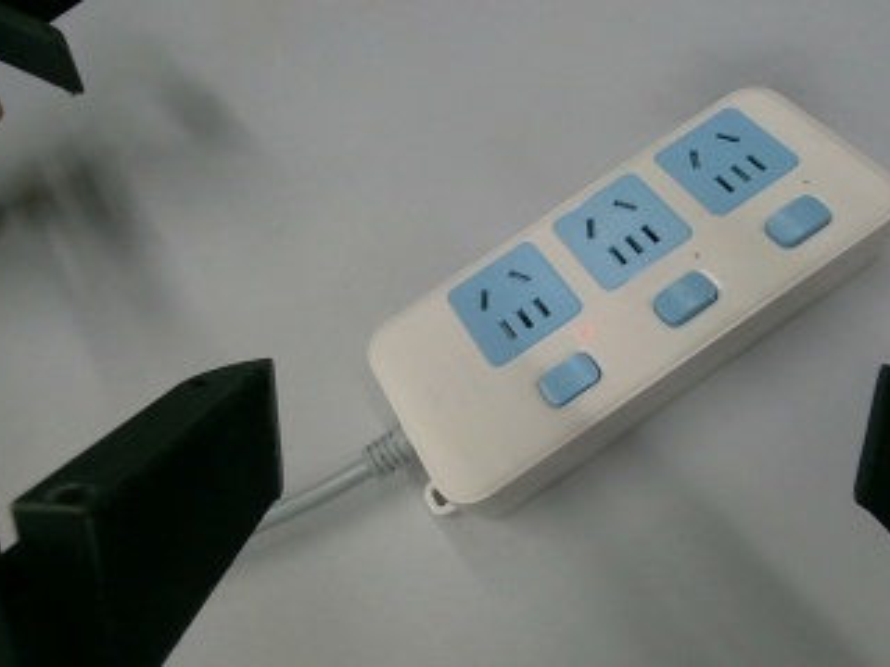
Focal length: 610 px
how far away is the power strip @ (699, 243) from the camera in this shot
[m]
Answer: 0.187 m.
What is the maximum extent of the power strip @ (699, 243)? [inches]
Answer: 6.4 in.
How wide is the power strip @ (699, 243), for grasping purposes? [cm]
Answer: 7.4 cm.
